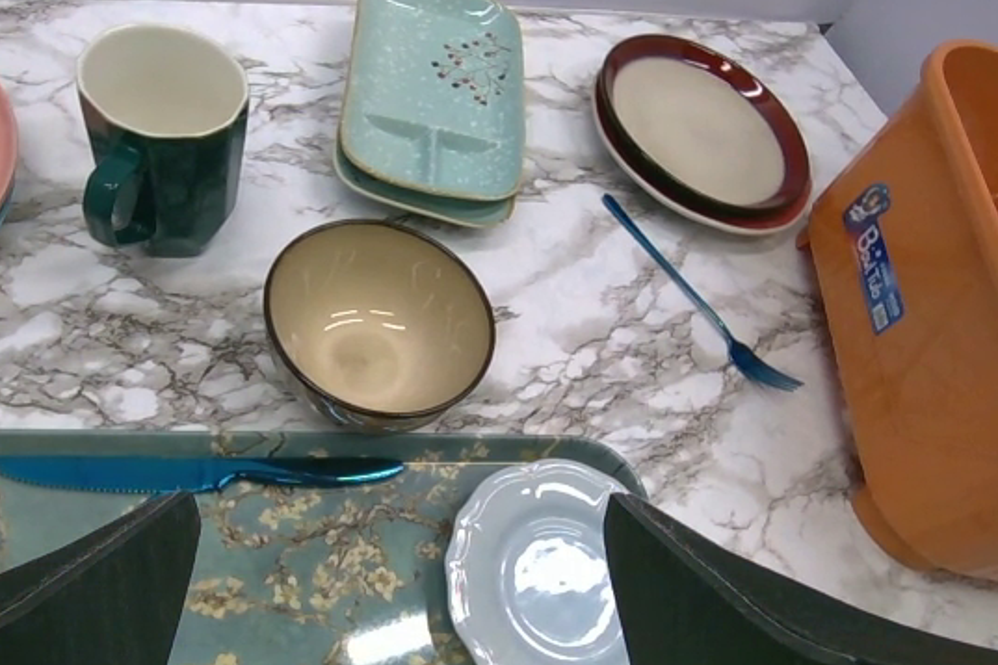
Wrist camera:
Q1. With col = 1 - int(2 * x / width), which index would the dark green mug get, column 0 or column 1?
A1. column 1

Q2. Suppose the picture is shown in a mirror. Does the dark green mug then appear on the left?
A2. no

